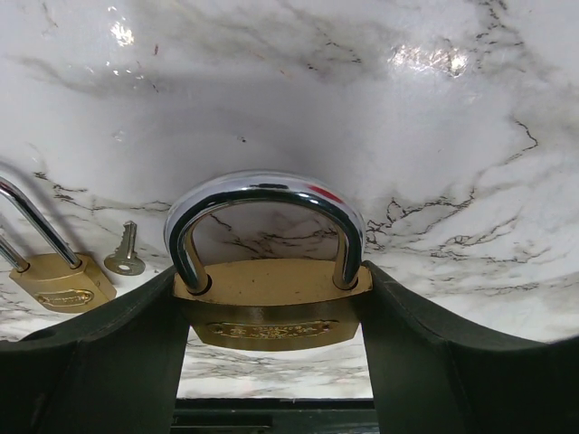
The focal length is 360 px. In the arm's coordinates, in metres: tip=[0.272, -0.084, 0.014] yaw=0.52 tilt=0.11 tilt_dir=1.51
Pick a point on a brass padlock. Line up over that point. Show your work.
Brass padlock: pixel (260, 305)
Going straight down, the gripper lands at: (276, 265)
Gap right in the image ≈ -0.006 m
Gap up in the image ≈ 0.024 m (as if seen from straight overhead; perspective puts the point's pixel below the landing spot)
Image right, in the arm's axes = (cos(yaw), sin(yaw)) = (cos(0.52), sin(0.52)) = (0.868, 0.497)
Image up, in the arm's axes = (-sin(yaw), cos(yaw)) = (-0.497, 0.868)
Move = gap right × image right + gap up × image up = -0.006 × (0.868, 0.497) + 0.024 × (-0.497, 0.868) = (-0.017, 0.018) m
Target = tip + move = (0.272, -0.084) + (-0.017, 0.018) = (0.255, -0.066) m
Length of the move = √((-0.017)² + 0.018²) = 0.025 m
Already lined up (within 0.02 m)? 0.025 ≥ 0.02, so no
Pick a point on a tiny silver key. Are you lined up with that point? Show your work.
Tiny silver key: pixel (123, 262)
Going straight down, the gripper lands at: (276, 265)
Gap right in the image ≈ -0.063 m
Gap up in the image ≈ 0.004 m
Image right, in the arm's axes = (cos(yaw), sin(yaw)) = (cos(0.52), sin(0.52)) = (0.868, 0.497)
Image up, in the arm's axes = (-sin(yaw), cos(yaw)) = (-0.497, 0.868)
Move = gap right × image right + gap up × image up = -0.063 × (0.868, 0.497) + 0.004 × (-0.497, 0.868) = (-0.057, -0.028) m
Target = tip + move = (0.272, -0.084) + (-0.057, -0.028) = (0.215, -0.112) m
Length of the move = √((-0.057)² + (-0.028)²) = 0.064 m
Lined up (within 0.02 m)? 0.064 ≥ 0.02, so no
